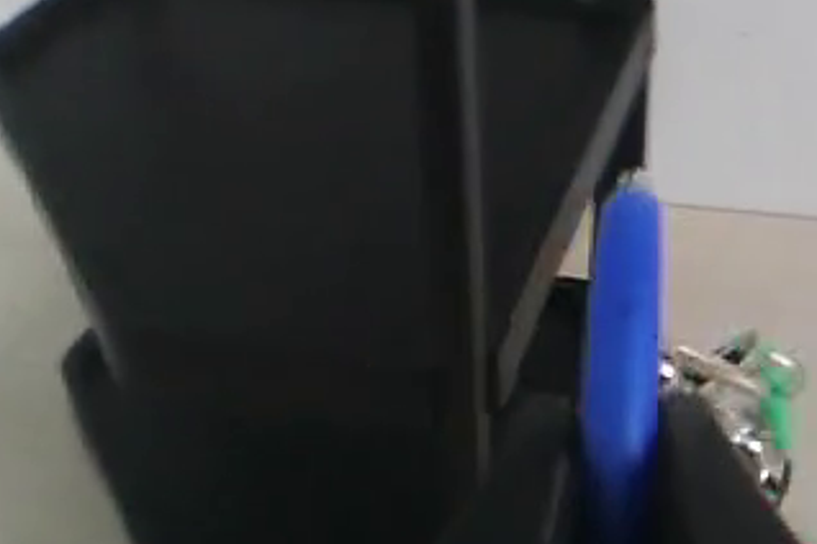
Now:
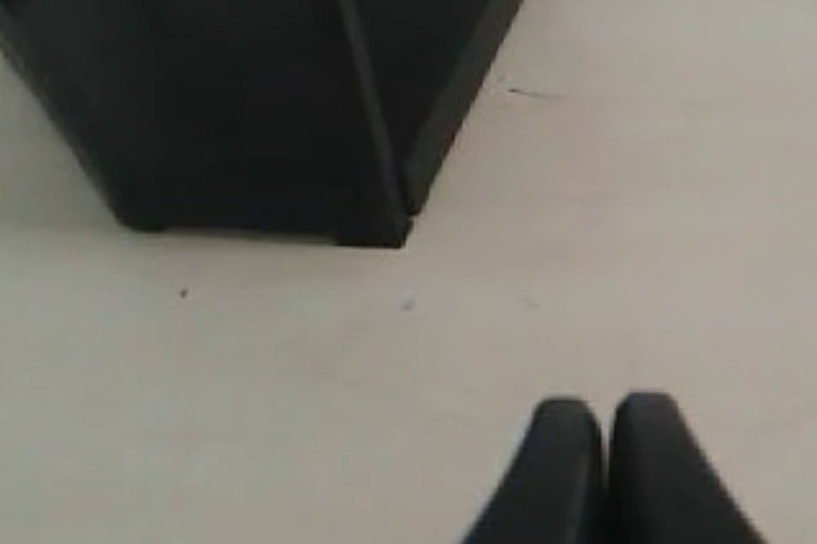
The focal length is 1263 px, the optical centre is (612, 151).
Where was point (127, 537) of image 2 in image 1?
out of view
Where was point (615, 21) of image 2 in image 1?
hidden
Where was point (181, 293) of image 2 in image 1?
out of view
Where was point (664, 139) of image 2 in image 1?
out of view
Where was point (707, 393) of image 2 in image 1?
out of view
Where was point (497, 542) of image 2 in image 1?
on the gripper
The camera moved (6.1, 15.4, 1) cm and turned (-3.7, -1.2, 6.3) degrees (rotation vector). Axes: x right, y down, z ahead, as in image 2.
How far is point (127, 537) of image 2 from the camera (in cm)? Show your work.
Match in image 1: out of view, so can't triangulate
Depth ≈ 33.0 cm
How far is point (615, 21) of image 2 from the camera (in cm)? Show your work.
Match in image 1: hidden, so can't triangulate
Depth ≈ 52.6 cm
